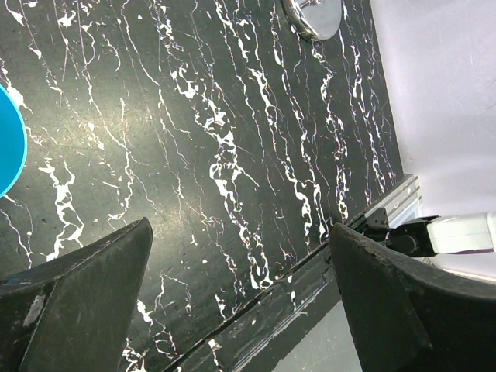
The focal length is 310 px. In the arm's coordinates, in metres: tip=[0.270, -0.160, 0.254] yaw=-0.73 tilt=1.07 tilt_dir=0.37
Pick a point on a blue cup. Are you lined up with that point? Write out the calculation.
Blue cup: at (12, 129)
Going straight down, the gripper lands at: (104, 209)
Gap right in the image ≈ -0.086 m
Gap up in the image ≈ 0.071 m
Image right, in the arm's axes = (cos(yaw), sin(yaw)) = (cos(-0.73), sin(-0.73)) = (0.745, -0.667)
Image up, in the arm's axes = (-sin(yaw), cos(yaw)) = (0.667, 0.745)
Move = gap right * image right + gap up * image up = -0.086 * (0.745, -0.667) + 0.071 * (0.667, 0.745) = (-0.017, 0.110) m
New position = tip + move = (0.270, -0.160) + (-0.017, 0.110) = (0.253, -0.050) m
Distance to move = sqrt((-0.017)^2 + 0.110^2) = 0.111 m
Lined up (within 0.02 m)? 0.111 >= 0.02, so no
